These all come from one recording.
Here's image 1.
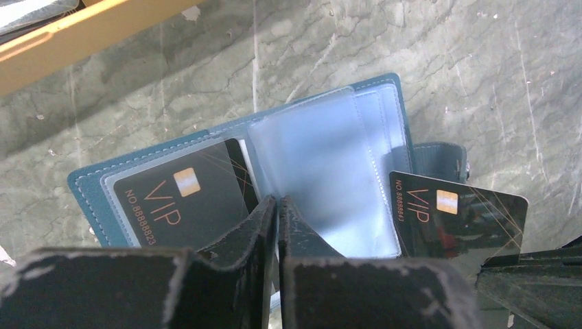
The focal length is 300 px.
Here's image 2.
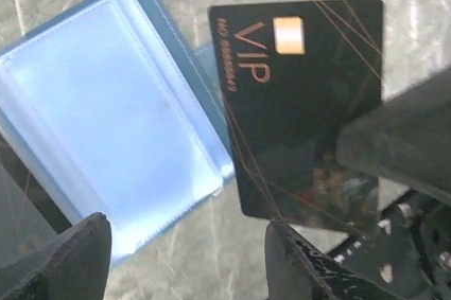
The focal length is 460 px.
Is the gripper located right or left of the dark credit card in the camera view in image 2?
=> Left.
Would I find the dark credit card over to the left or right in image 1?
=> Left.
